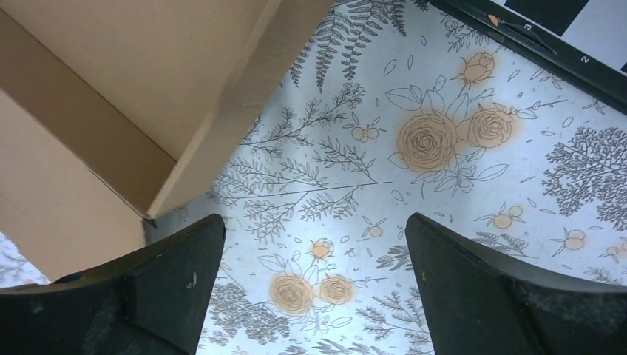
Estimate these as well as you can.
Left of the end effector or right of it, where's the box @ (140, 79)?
Left
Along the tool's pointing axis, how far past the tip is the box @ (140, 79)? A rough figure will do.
~5 inches
